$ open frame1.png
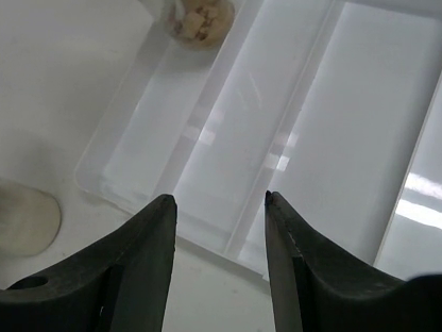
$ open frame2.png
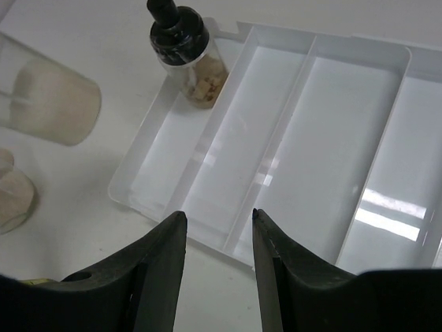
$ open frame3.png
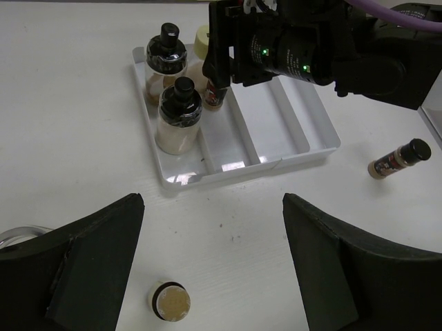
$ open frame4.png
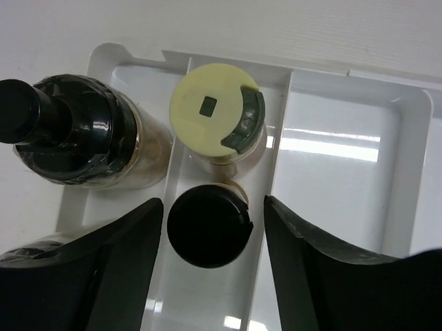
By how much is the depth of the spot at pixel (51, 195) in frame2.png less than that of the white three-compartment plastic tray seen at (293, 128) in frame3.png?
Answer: 8.1 cm
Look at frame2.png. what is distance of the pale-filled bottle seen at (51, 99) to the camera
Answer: around 23.9 cm
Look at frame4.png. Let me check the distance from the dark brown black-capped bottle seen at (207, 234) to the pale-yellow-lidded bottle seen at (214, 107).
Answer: around 5.9 cm
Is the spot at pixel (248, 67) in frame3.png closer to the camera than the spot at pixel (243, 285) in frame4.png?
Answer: no
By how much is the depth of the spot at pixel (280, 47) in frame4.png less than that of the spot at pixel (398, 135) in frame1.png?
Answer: 8.8 cm
